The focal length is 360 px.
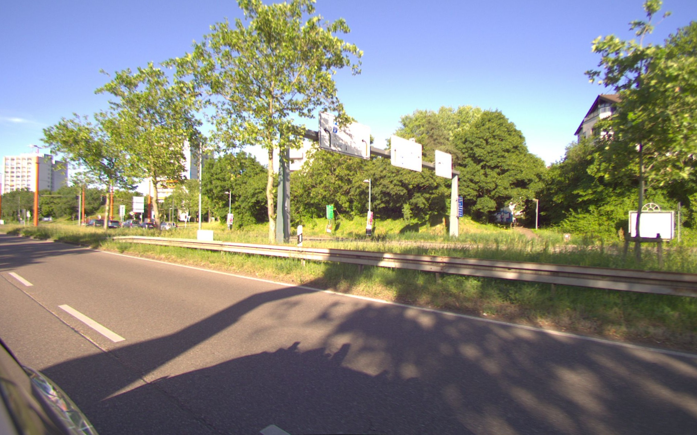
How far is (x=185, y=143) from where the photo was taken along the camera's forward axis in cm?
2536

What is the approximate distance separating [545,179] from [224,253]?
122 ft

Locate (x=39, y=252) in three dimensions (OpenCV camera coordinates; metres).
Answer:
(-13.92, 1.61, 16.58)

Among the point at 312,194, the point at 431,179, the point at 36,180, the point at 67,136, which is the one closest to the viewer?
the point at 67,136

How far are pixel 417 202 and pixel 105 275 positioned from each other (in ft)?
102

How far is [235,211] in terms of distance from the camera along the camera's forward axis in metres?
60.7

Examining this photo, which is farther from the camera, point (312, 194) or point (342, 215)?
point (342, 215)

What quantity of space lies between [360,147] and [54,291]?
16.9 m

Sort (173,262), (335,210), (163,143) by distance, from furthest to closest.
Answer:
(335,210) > (163,143) > (173,262)

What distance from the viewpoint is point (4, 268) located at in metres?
11.5

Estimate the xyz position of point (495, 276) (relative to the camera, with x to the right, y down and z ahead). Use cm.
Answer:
(266, 103, 634)

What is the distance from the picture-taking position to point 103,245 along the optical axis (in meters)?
17.6

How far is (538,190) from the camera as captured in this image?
38.2 m

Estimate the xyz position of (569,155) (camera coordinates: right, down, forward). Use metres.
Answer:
(22.74, -5.92, 36.44)

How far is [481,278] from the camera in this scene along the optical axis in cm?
688

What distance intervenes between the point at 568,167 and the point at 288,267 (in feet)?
120

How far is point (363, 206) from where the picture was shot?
1867 inches

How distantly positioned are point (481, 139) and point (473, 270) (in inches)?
1404

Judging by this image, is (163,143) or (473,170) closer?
(163,143)

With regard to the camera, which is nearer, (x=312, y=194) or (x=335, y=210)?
(x=312, y=194)

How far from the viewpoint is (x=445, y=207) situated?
40779 millimetres

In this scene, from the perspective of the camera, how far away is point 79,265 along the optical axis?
475 inches

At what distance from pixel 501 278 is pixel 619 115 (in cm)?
470
